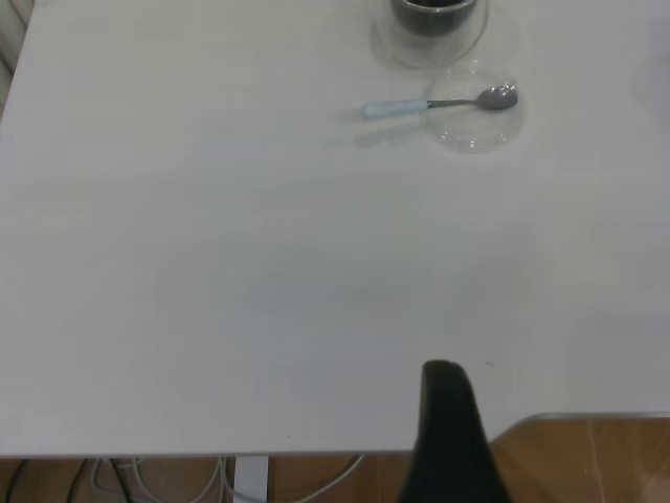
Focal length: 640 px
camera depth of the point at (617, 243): 50.8 cm
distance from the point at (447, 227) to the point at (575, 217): 10.2 cm
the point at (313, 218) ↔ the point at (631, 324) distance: 25.7 cm
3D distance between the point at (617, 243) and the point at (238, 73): 35.8 cm
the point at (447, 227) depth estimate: 51.9 cm
